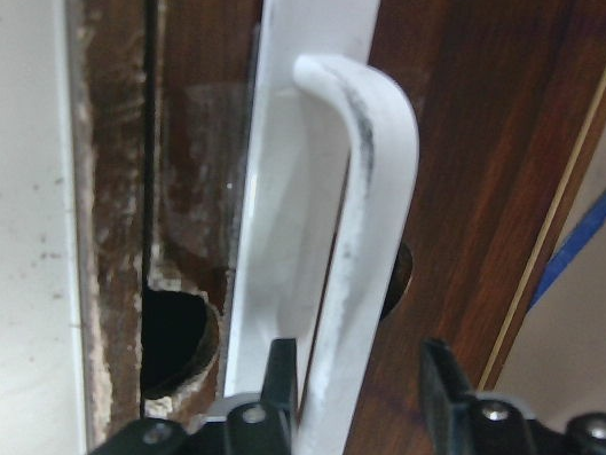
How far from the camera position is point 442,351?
139mm

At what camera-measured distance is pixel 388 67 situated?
0.14 metres

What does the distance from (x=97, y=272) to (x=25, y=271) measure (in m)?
0.01

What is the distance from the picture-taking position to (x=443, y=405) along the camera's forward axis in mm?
122

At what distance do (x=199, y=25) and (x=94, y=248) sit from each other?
0.05m

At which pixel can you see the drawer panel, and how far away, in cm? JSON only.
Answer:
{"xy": [494, 122], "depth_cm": 17.8}

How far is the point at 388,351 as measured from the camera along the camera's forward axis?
21.1 cm

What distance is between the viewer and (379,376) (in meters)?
0.21

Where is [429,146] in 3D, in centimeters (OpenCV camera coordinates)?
(3.9, -2.5, 16.5)

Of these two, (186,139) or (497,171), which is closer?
(186,139)

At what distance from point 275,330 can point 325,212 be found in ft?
0.13

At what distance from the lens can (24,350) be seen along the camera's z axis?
5.09 inches

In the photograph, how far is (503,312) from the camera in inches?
9.81

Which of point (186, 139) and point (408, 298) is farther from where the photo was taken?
point (408, 298)

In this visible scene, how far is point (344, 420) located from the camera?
0.14 m

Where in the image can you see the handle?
(345, 190)

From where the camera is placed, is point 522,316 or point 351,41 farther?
point 522,316

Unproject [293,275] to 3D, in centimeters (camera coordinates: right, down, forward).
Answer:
(-0.2, 1.3, 14.6)

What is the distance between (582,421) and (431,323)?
11.5cm
